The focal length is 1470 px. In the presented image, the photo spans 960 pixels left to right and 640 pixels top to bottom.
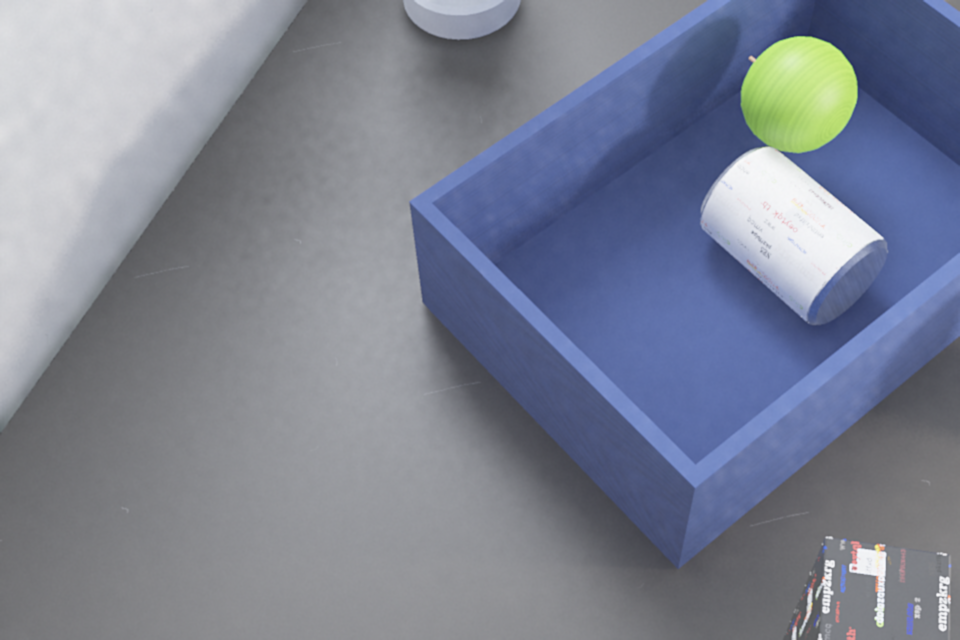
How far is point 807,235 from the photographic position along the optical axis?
960mm

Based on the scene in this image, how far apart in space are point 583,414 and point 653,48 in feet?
0.86

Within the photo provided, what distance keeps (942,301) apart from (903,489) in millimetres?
127

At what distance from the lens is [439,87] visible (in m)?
1.13

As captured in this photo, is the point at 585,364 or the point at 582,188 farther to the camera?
the point at 582,188

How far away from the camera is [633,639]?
0.90 meters

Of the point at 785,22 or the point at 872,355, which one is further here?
the point at 785,22

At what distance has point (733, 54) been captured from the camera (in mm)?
1067

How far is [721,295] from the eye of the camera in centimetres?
102.2

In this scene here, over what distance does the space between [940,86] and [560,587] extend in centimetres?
44.8

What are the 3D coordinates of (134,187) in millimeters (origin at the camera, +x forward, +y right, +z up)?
(1056, -248, 95)

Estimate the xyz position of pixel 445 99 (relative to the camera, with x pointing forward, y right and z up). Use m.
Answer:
(1.127, -0.026, 0.169)

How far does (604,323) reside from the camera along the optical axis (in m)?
1.01

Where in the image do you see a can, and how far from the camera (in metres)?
(792,235), 0.964 metres

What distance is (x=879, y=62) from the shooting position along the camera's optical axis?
1.08 metres

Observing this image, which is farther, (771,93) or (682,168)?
(682,168)

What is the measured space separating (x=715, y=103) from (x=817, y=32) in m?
0.10

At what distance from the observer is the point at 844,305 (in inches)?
39.26
